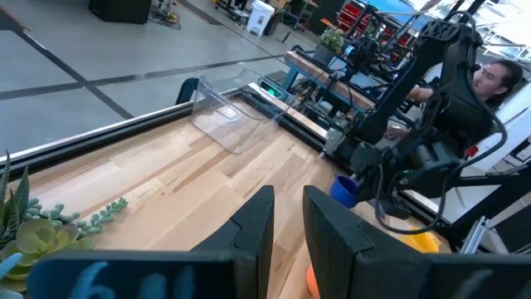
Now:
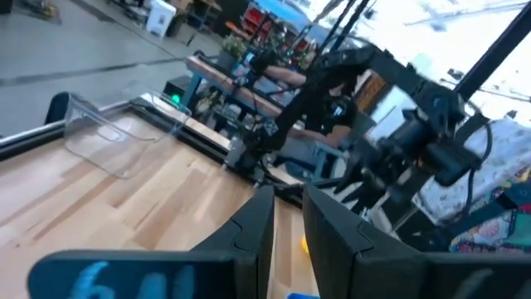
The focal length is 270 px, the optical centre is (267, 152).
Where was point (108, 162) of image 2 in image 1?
[223, 138]
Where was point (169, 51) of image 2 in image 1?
[266, 49]
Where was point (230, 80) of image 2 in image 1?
[326, 74]
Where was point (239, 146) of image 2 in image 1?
[337, 136]
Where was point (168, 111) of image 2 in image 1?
[272, 99]
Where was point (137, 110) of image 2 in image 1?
[245, 96]
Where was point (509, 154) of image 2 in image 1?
out of view
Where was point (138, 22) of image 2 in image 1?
[240, 24]
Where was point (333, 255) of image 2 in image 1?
on the gripper
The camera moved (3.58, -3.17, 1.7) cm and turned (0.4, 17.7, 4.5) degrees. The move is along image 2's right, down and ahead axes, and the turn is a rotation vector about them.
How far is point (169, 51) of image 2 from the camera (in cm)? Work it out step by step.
In image 1: (266, 49)
Lens distortion: small
Corrected for the turn = (266, 49) rotated by (-0.4, -17.7, -4.5) degrees = (171, 49)
Shift in x = 171 - 169 = 2 px, too small to triangulate
Estimated depth ≈ 477.2 cm
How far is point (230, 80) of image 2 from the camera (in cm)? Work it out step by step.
In image 1: (326, 74)
Lens distortion: small
Corrected for the turn = (326, 74) rotated by (-0.4, -17.7, -4.5) degrees = (236, 76)
Shift in x = 236 - 230 = 6 px, too small to triangulate
Estimated depth ≈ 181.0 cm
